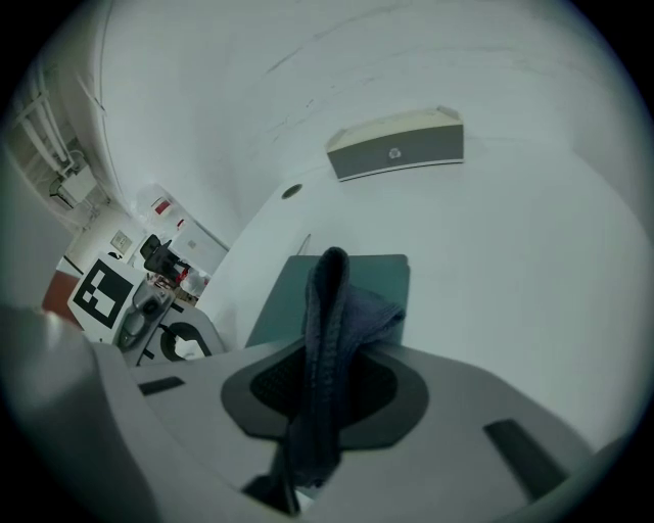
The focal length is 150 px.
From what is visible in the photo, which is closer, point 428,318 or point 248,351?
point 248,351

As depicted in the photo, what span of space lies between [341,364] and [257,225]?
367mm

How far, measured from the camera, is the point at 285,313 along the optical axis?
15.1 centimetres

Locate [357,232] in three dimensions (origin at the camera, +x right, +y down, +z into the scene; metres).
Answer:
(0.037, -0.035, 0.190)

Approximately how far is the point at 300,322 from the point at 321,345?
0.060 metres

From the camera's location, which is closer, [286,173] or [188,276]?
[286,173]

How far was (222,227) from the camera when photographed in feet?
3.034

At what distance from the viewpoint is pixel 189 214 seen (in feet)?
2.989

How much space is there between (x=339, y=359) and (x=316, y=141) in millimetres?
452

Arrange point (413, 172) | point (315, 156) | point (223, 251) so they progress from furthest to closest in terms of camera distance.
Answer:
point (223, 251)
point (315, 156)
point (413, 172)

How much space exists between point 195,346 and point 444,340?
0.329 m

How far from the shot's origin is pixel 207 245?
104.7 centimetres

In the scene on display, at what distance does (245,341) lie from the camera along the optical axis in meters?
0.161

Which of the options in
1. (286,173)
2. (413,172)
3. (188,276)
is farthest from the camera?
(188,276)

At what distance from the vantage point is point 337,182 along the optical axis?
0.301m

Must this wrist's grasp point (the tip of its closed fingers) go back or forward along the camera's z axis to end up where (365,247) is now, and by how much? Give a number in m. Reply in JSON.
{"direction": "forward", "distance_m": 0.063}

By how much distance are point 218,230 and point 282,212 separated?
0.971m

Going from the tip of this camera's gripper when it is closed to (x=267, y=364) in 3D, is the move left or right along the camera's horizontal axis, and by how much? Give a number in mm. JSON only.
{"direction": "left", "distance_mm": 22}

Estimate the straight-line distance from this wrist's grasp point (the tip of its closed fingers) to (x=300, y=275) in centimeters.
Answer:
7.9

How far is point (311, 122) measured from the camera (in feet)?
0.991

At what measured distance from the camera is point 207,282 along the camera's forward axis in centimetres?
147.9

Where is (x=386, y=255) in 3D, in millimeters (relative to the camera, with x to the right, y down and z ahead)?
(54, -4, 136)

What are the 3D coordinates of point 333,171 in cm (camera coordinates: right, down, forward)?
(1.5, -21.8, 34.9)

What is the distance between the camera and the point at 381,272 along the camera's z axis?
12.9cm

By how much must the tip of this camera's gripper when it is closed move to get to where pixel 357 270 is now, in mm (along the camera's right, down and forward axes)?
(34, -43, 35)

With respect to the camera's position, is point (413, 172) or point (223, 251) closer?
point (413, 172)

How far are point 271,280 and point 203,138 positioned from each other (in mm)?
627
